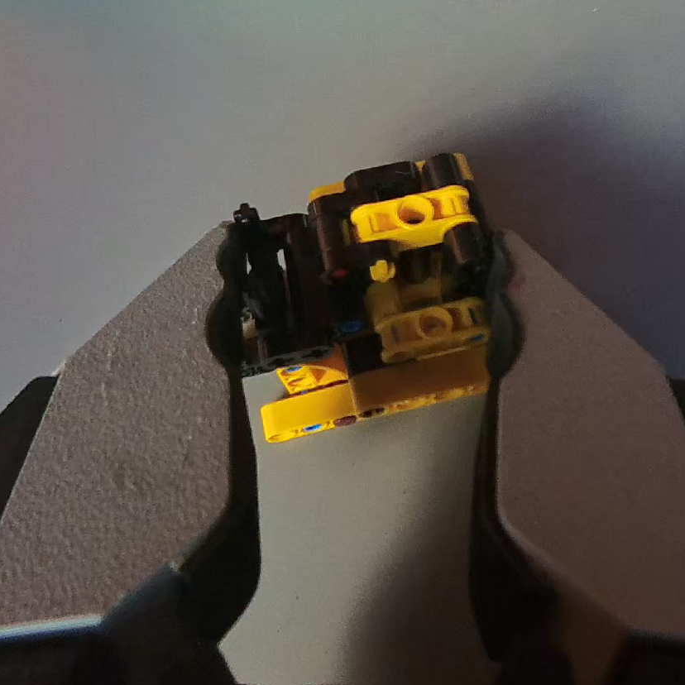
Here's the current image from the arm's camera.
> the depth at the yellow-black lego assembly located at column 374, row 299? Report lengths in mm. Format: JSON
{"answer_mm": 131}
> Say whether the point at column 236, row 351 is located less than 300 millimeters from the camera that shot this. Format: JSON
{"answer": true}
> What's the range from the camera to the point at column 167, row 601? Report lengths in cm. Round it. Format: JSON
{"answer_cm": 7}
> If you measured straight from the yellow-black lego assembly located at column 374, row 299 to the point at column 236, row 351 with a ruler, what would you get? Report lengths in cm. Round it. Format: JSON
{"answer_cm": 3}
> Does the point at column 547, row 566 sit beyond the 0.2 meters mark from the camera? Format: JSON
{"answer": false}
